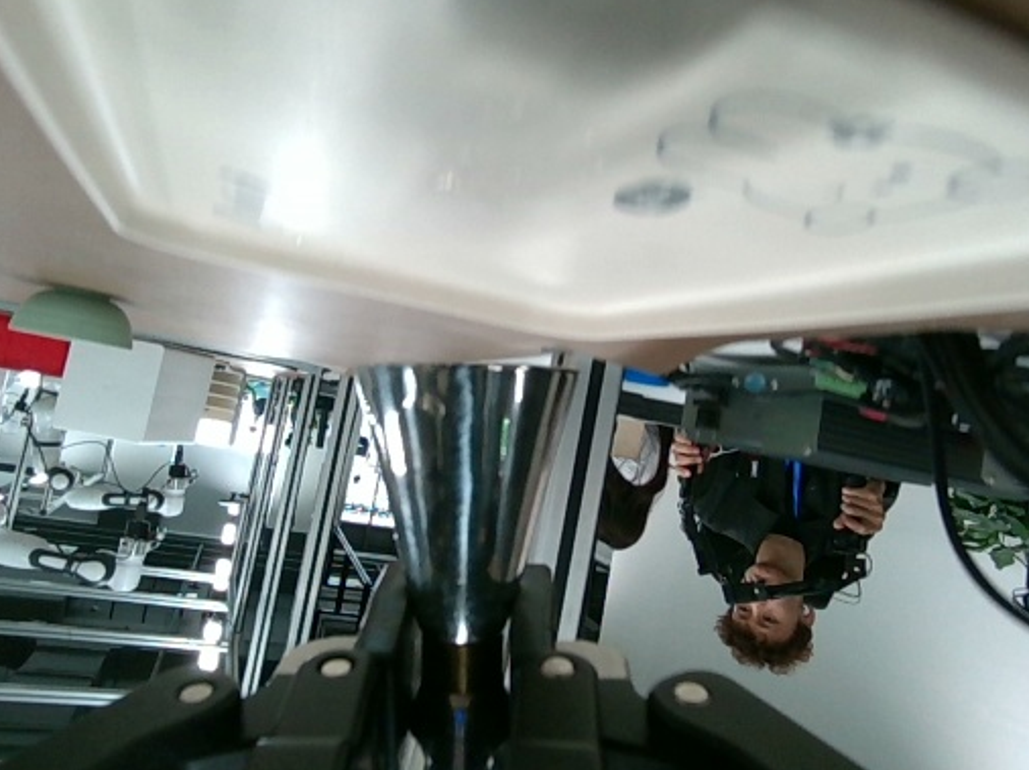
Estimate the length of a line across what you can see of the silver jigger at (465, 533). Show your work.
Physical size ≈ 4.7 cm
Edge pixels: (465, 366), (465, 643)
Size in the image = 643 - 366 = 277 px
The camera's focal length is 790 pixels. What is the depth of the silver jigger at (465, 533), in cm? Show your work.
Distance from the camera = focal length * physical size / size in the image = 790 * 4.7 / 277 = 13.4 cm
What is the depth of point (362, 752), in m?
0.101
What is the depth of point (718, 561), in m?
2.022
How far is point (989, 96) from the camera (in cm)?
12.3
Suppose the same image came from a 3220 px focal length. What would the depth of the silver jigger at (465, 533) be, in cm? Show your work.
Distance from the camera = focal length * physical size / size in the image = 3220 * 4.7 / 277 = 54.6 cm
